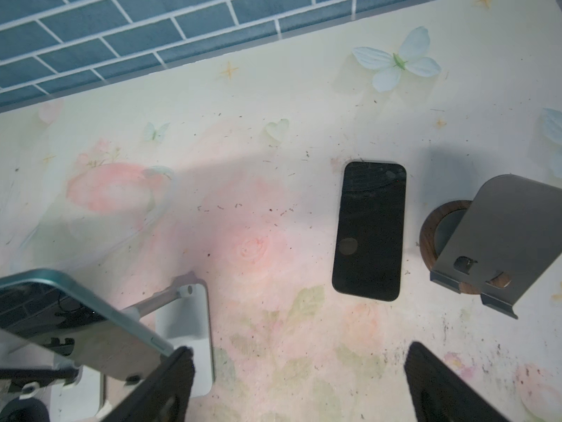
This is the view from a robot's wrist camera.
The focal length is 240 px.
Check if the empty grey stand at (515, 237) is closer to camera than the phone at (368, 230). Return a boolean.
True
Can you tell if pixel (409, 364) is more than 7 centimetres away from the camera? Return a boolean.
True
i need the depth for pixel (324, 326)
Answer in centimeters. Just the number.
25.3
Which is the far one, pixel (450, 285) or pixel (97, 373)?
pixel (97, 373)
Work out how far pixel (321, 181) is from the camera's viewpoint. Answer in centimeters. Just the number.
30.2
